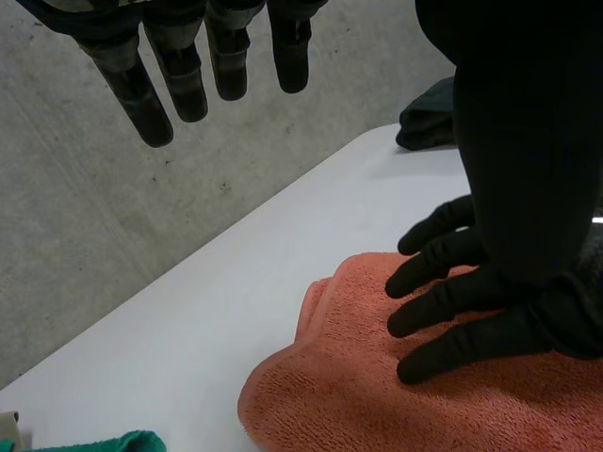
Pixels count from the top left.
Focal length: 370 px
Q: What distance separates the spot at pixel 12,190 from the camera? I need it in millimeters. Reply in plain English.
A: The spot at pixel 12,190 appears at a camera distance of 534 millimeters.
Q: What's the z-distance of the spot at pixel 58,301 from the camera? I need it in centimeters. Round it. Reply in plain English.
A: The spot at pixel 58,301 appears at a camera distance of 58 centimeters.
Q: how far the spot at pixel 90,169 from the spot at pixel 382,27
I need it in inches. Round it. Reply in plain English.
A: Taking depth into account, the spot at pixel 90,169 and the spot at pixel 382,27 are 32 inches apart.
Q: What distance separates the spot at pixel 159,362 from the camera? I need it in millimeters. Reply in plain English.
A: The estimated depth of the spot at pixel 159,362 from the camera is 405 millimeters.
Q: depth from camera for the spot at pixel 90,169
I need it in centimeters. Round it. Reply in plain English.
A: Along the camera's viewing axis, the spot at pixel 90,169 is 59 centimeters out.
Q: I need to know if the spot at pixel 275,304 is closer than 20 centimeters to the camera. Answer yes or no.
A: No.
